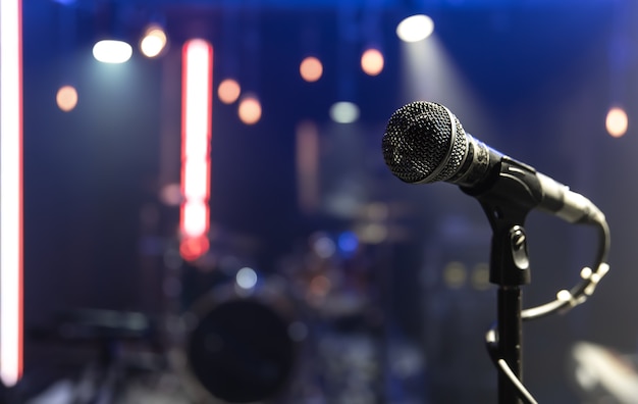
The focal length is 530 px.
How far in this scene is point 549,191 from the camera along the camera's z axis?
1.02m

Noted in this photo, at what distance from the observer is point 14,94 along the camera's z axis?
262cm

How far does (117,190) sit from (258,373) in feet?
4.22

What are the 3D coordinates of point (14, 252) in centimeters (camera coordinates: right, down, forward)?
(-152, 25, 266)

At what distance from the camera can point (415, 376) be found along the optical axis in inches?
113

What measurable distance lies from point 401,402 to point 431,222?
957mm

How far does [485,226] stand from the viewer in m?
2.74

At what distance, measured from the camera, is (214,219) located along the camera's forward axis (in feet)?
9.88

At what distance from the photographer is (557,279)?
8.39 ft

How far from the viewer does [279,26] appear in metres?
2.89

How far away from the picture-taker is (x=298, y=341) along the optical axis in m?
2.77

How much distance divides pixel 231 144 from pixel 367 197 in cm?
82

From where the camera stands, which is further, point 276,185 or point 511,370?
point 276,185

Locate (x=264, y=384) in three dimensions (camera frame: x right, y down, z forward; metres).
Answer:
(-0.28, 0.93, 2.73)

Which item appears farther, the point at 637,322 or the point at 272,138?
the point at 272,138

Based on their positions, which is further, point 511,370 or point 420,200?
point 420,200

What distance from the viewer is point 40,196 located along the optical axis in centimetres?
279

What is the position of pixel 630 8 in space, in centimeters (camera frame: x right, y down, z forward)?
(140, -87, 240)

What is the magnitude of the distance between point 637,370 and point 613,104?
123 cm

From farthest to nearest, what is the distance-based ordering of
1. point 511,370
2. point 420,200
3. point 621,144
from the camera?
point 420,200, point 621,144, point 511,370

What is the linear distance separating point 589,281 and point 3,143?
8.56 ft

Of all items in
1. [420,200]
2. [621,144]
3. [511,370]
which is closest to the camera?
[511,370]

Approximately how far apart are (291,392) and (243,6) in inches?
81.5
